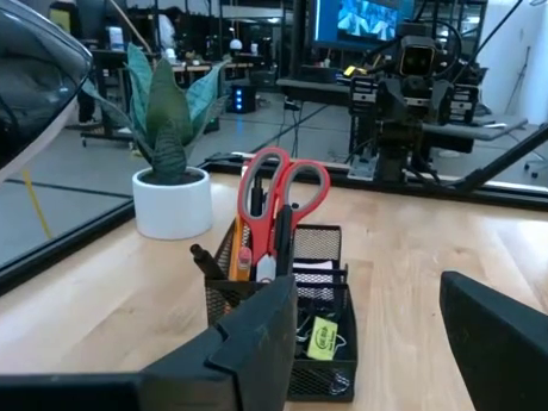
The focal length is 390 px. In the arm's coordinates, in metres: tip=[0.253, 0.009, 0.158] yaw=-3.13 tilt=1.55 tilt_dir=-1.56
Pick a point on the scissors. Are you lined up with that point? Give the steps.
Scissors: pixel (282, 188)
Where the gripper would land if lowered straight down: below the image
Error right in the image ≈ -0.046 m
Error up in the image ≈ 0.202 m
Image right, in the arm's axes = (cos(yaw), sin(yaw)) = (cos(-3.13), sin(-3.13)) = (-1.000, -0.012)
Image up, in the arm's axes = (-sin(yaw), cos(yaw)) = (0.012, -1.000)
Move = error right · image right + error up · image up = -0.046 · (-1.000, -0.012) + 0.202 · (0.012, -1.000) = (0.048, -0.201) m
New position = tip + move = (0.253, 0.009) + (0.048, -0.201) = (0.301, -0.192) m
Distance to move = √(0.048² + (-0.201)²) = 0.207 m
Lined up (within 0.02 m)? 0.207 ≥ 0.02, so no
